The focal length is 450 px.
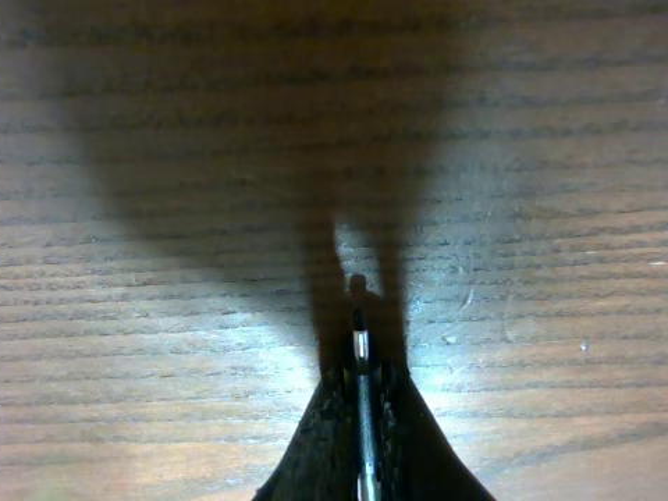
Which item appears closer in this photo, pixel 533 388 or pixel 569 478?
pixel 533 388

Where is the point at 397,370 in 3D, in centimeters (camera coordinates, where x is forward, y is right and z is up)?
(8.9, 1.3, -2.4)

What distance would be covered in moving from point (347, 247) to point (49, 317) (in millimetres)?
55

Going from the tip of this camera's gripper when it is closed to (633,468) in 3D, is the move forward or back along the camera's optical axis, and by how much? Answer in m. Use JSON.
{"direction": "forward", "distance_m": 0.032}

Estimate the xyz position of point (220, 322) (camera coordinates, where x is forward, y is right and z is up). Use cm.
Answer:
(8.3, -2.0, -1.3)

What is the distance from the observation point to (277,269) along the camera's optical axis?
74 millimetres

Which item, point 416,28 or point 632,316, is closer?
point 416,28

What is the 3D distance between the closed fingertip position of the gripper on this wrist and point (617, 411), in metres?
0.066

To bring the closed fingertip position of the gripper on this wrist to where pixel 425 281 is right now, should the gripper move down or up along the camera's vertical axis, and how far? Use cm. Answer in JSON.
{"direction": "up", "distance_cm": 2.9}

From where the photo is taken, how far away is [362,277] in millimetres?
76

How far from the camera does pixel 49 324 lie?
8.2 centimetres

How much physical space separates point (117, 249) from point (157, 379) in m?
0.035

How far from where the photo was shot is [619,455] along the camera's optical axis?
12.1 centimetres

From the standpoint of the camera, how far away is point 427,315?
0.270ft

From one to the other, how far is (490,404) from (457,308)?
3.5 cm

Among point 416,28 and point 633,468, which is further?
point 633,468

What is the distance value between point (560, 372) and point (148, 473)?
10.6 cm

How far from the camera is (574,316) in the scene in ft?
0.272

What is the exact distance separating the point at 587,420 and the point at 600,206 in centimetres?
6.8

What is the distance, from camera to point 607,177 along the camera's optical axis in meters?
0.063

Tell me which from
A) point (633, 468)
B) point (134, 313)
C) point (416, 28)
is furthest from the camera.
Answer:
point (633, 468)

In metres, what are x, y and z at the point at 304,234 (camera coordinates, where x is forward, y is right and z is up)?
(0.070, -0.004, 0.002)

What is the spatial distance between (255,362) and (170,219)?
36 mm

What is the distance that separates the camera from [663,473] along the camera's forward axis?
129 millimetres

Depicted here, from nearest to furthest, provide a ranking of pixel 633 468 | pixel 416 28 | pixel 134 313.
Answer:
pixel 416 28 < pixel 134 313 < pixel 633 468

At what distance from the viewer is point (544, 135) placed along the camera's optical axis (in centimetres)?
5.9

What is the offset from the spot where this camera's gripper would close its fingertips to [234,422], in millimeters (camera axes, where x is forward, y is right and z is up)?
(10, -27, -5)
